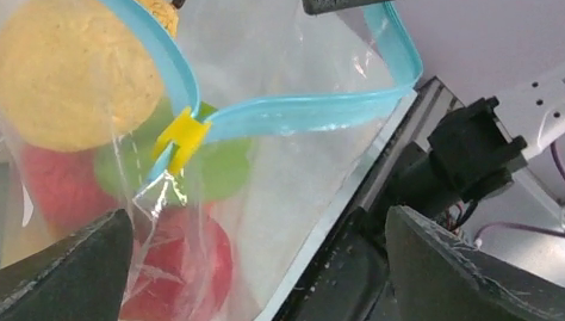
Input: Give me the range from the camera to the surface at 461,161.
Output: 19.9 inches.
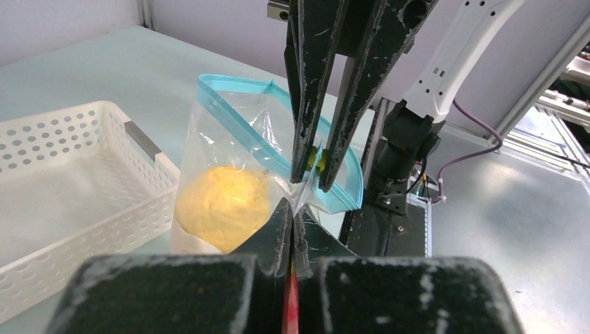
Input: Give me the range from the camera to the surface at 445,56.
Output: 16.0 inches.
